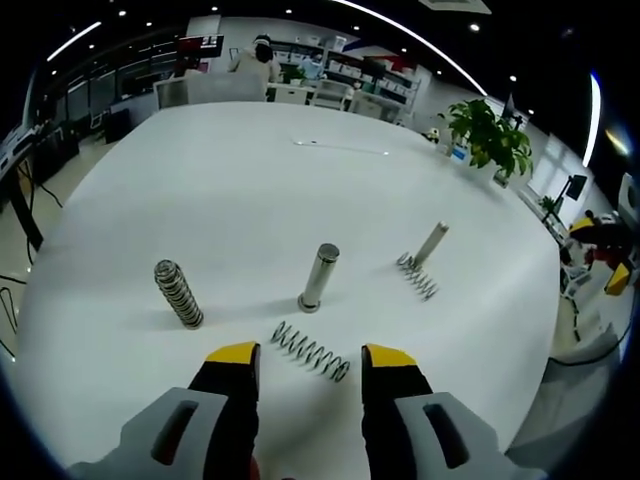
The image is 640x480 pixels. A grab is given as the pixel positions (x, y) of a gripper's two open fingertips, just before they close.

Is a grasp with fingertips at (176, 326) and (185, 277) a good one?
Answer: Yes

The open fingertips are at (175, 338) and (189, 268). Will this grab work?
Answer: Yes

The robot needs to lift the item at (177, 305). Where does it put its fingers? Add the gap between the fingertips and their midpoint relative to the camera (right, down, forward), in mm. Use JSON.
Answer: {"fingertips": [[157, 316], [206, 284]], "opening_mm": 38, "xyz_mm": [-78, 30, 104]}

